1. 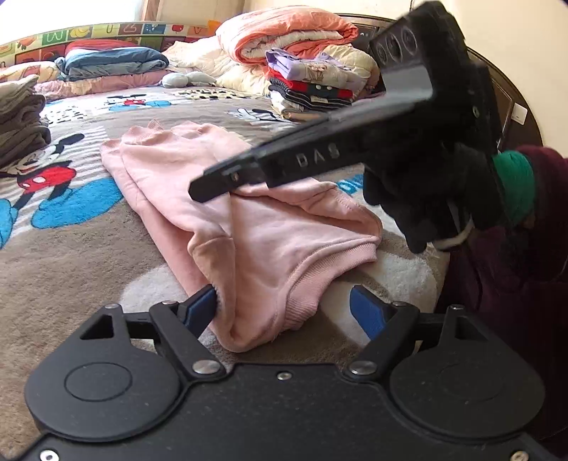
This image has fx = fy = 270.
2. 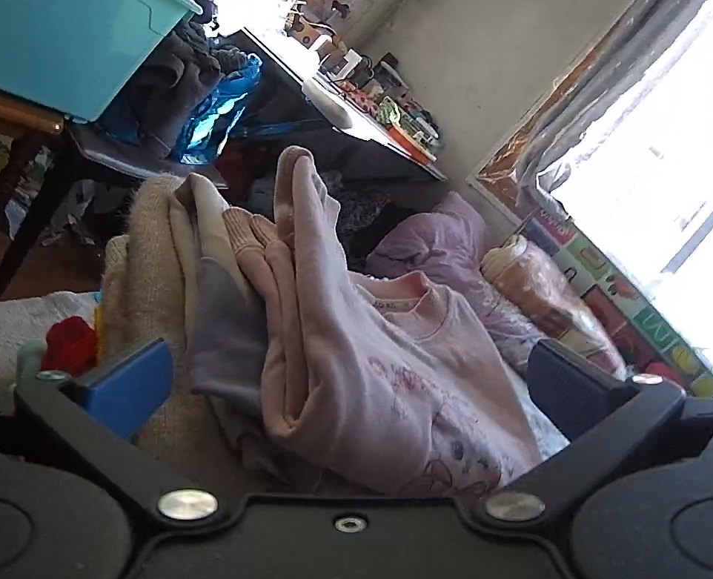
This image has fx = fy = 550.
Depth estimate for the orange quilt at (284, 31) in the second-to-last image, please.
~884 mm.
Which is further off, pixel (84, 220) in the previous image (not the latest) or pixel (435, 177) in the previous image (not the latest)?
Pixel (84, 220) in the previous image (not the latest).
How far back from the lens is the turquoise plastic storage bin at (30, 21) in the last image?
~629 mm.
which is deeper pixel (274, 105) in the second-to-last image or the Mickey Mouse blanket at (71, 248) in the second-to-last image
Pixel (274, 105) in the second-to-last image.
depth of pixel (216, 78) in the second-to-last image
~1165 mm.
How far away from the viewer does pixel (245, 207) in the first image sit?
~246 mm.
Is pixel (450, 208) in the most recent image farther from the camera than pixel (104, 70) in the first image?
Yes.
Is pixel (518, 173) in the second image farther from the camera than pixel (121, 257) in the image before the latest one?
Yes.
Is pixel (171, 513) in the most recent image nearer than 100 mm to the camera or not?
Yes.
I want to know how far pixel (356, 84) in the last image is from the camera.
~1838 mm.
